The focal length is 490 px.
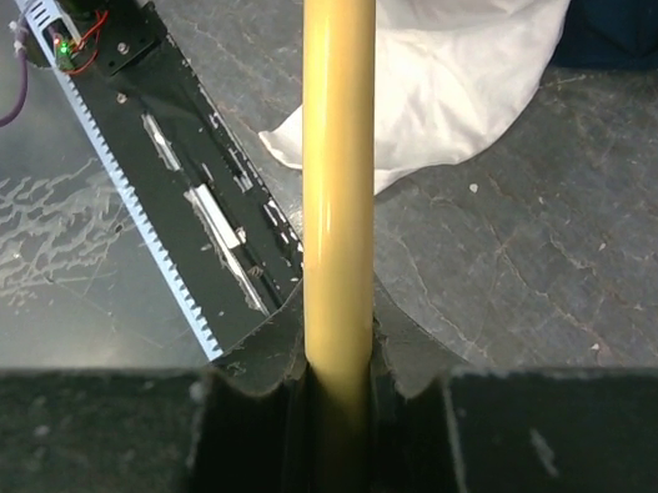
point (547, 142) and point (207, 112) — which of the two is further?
point (207, 112)

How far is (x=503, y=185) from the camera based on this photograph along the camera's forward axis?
0.40 meters

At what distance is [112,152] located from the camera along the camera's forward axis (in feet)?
1.62

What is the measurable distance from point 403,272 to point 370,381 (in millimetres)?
334

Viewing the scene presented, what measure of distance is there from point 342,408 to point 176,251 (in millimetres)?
414

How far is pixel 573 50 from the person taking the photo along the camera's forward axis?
374 millimetres

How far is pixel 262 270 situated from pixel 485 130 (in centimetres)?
23.0

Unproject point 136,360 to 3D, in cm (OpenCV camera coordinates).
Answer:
(-17.9, 10.5, 46.2)

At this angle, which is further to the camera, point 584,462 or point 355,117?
point 355,117

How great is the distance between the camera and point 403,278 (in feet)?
1.36

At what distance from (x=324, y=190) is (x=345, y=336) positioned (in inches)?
0.89

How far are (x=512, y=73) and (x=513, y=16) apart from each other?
0.04 meters

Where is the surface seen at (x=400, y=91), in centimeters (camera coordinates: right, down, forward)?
(6.3, -13.8, 42.6)

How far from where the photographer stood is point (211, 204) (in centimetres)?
46.4

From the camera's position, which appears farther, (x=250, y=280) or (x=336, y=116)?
(x=250, y=280)

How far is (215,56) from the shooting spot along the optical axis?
1.582ft

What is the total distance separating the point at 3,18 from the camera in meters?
0.55

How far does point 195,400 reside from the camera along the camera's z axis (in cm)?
3.5

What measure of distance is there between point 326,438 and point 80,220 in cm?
48.6

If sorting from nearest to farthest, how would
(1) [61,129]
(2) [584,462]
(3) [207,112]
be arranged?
(2) [584,462]
(3) [207,112]
(1) [61,129]

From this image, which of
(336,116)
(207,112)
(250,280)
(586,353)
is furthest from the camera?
(207,112)

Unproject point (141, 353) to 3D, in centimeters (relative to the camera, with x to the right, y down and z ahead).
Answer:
(-17.4, 10.0, 46.2)

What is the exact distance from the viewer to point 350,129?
70 mm
